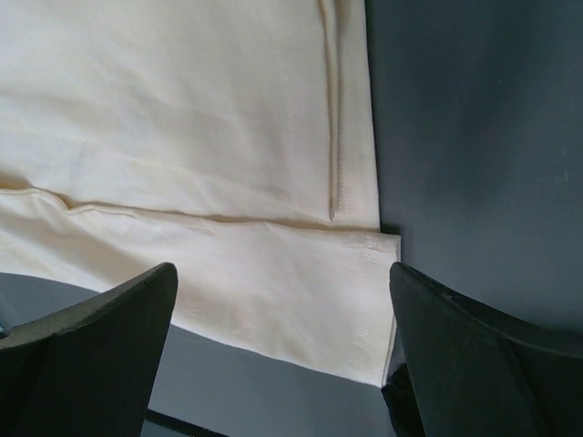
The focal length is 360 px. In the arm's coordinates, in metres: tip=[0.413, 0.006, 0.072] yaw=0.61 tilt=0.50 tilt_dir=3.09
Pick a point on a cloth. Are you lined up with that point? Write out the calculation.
Cloth: at (193, 134)
Where the gripper would land: (324, 208)
Offset right in the image ≈ -0.078 m
Offset up in the image ≈ 0.030 m
Image right, in the arm's axes = (cos(yaw), sin(yaw)) = (cos(0.61), sin(0.61)) = (0.820, 0.573)
Image up, in the arm's axes = (-sin(yaw), cos(yaw)) = (-0.573, 0.820)
Move = offset right × image right + offset up × image up = -0.078 × (0.820, 0.573) + 0.030 × (-0.573, 0.820) = (-0.081, -0.020) m
Goal = tip + move = (0.413, 0.006) + (-0.081, -0.020) = (0.332, -0.014) m
Distance to move = √((-0.081)² + (-0.020)²) = 0.083 m
Lined up (within 0.02 m)? 0.083 ≥ 0.02, so no
